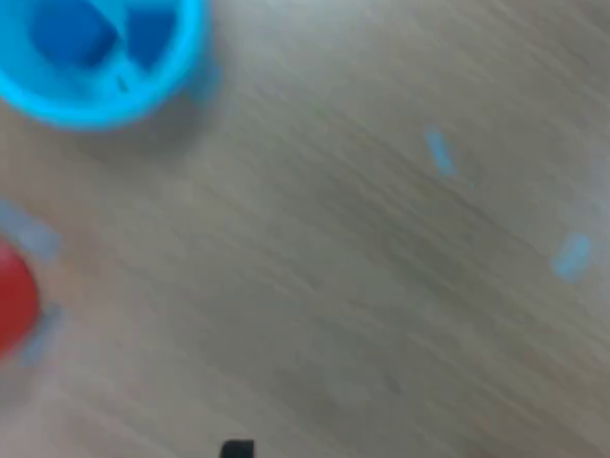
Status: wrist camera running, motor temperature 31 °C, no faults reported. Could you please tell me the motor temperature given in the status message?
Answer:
31 °C
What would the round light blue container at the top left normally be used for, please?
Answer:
A container like that is normally used for holding drinks or small items.
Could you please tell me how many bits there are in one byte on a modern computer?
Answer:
Eight bits
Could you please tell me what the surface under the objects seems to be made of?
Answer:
It seems to be made of wood, or a material with a wood-grain finish.
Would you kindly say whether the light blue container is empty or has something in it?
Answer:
It has something in it
Tell me which of the surface at (199, 3) and the surface at (464, 191) sits nearer to the lens.
Answer:
surface at (199, 3)
How much distance lies between the surface at (481, 195) and the light blue cup at (90, 51), point to point? Answer in cm. Just the number.
Answer:
21.1
